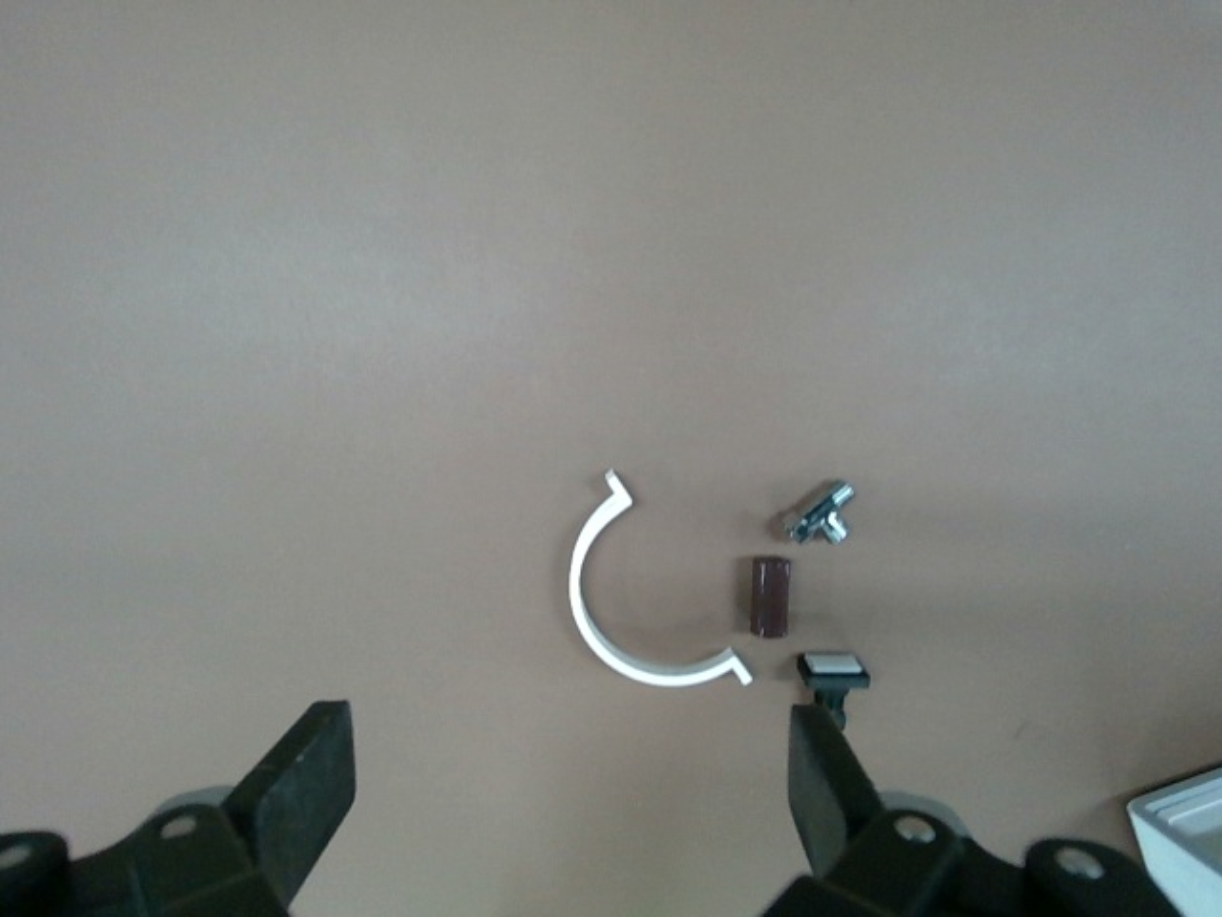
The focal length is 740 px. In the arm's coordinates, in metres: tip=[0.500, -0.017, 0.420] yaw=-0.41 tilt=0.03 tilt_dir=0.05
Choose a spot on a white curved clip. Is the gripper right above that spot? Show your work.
White curved clip: at (669, 677)
Where the gripper would land: (589, 505)
Error right in the image ≈ 0.059 m
Error up in the image ≈ -0.137 m
Image right, in the arm's axes = (cos(yaw), sin(yaw)) = (cos(-0.41), sin(-0.41)) = (0.917, -0.399)
Image up, in the arm's axes = (-sin(yaw), cos(yaw)) = (0.399, 0.917)
Move = error right × image right + error up × image up = 0.059 × (0.917, -0.399) + (-0.137) × (0.399, 0.917) = (-0.001, -0.149) m
Goal = tip + move = (0.500, -0.017) + (-0.001, -0.149) = (0.499, -0.166) m
Length of the move = √((-0.001)² + (-0.149)²) = 0.149 m
Lined up (within 0.02 m)? 0.149 ≥ 0.02, so no
